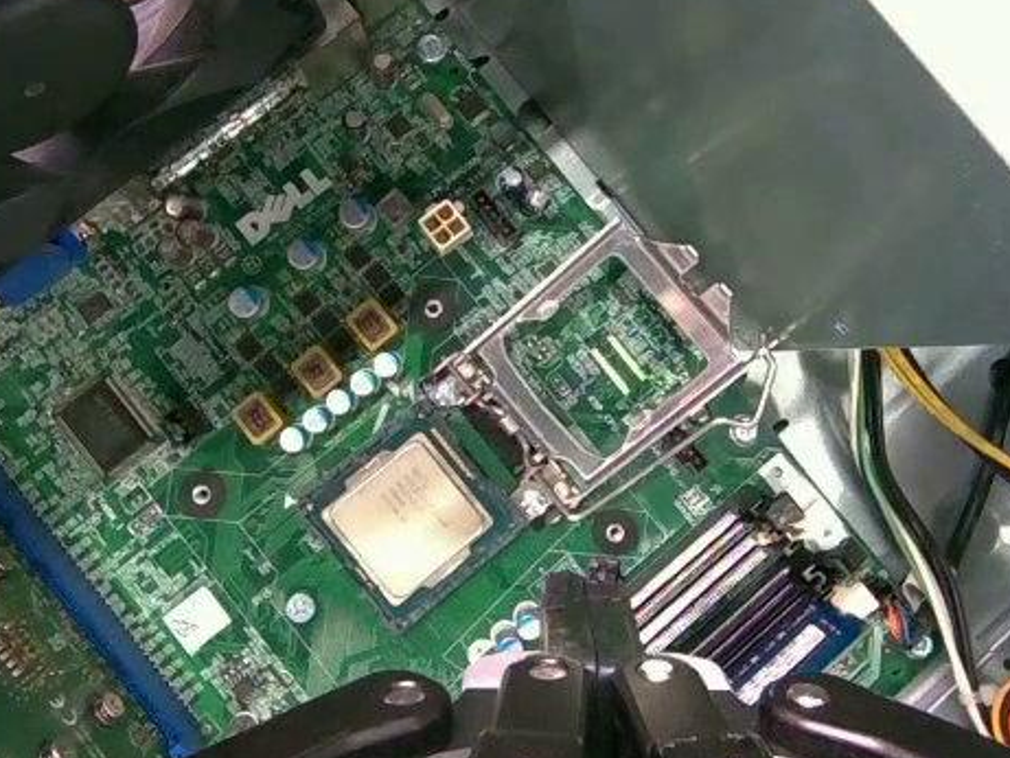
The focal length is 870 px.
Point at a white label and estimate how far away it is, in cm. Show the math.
Pixel: (198, 616)
Opposite edges: (175, 637), (220, 602)
Size in the image = sqrt((220 - 175)^2 + (637 - 602)^2) = 57 px
Actual size ≈ 1.4 cm
Depth = focal length * actual size / size in the image = 870 * 1.4 / 57 = 21.4 cm
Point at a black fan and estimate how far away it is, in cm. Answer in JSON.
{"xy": [9, 82], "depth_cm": 12.7}
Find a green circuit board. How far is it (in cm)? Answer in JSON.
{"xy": [101, 388], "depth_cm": 21.9}
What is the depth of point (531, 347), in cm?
23.0
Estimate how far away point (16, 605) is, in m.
0.188
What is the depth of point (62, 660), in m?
0.189
